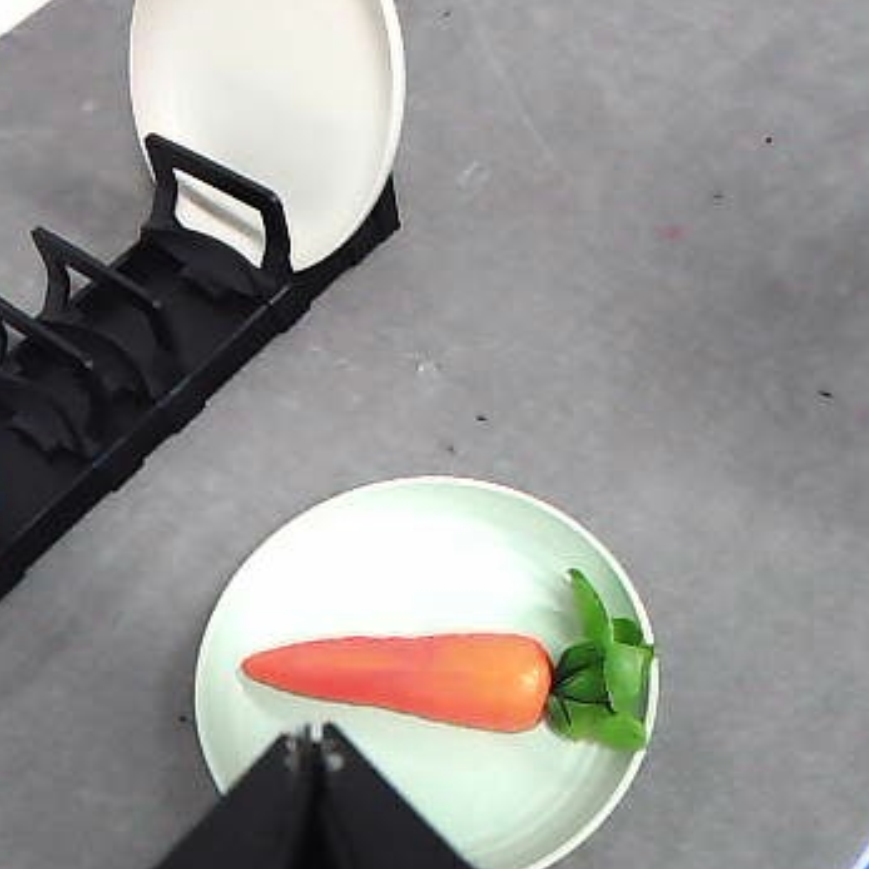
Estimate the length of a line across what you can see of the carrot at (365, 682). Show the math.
Real size ≈ 13.2 cm
Edge pixels: (261, 682), (552, 682)
Size in the image = 552 − 261 = 291 px
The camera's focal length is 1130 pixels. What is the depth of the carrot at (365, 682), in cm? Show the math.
Distance from the camera = focal length × real size ÷ size in the image = 1130 × 13.2 ÷ 291 = 51.3 cm
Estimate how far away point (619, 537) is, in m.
0.539
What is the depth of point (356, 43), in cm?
59.4
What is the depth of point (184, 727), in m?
0.531
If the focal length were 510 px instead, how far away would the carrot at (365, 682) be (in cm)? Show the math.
Distance from the camera = focal length × real size ÷ size in the image = 510 × 13.2 ÷ 291 = 23.1 cm
